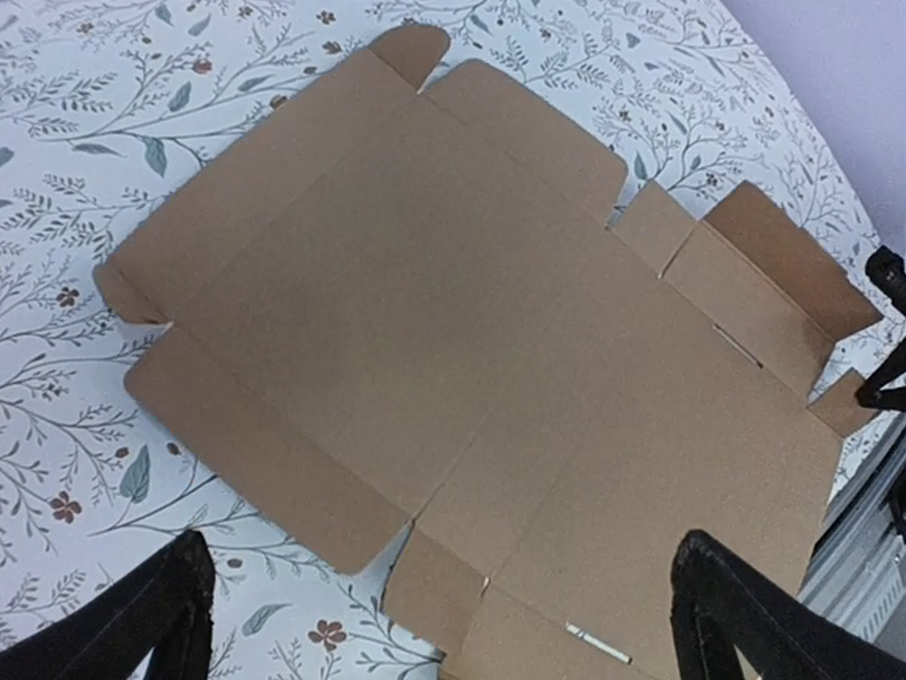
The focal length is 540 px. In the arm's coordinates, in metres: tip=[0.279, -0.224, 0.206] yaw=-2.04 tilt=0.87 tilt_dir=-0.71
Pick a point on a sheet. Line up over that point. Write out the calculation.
Sheet: pixel (417, 287)
Where the gripper would land: (341, 528)
Offset right in the picture ≈ 0.039 m
Offset up in the picture ≈ 0.148 m
Picture right, in the arm's axes = (cos(yaw), sin(yaw)) = (cos(-2.04), sin(-2.04)) = (-0.452, -0.892)
Picture up, in the arm's axes = (-sin(yaw), cos(yaw)) = (0.892, -0.452)
Move = offset right × picture right + offset up × picture up = 0.039 × (-0.452, -0.892) + 0.148 × (0.892, -0.452) = (0.114, -0.102) m
Goal = tip + move = (0.279, -0.224) + (0.114, -0.102) = (0.393, -0.326) m
Length of the move = √(0.114² + (-0.102)²) = 0.153 m
Already lined up (within 0.02 m)? 0.153 ≥ 0.02, so no
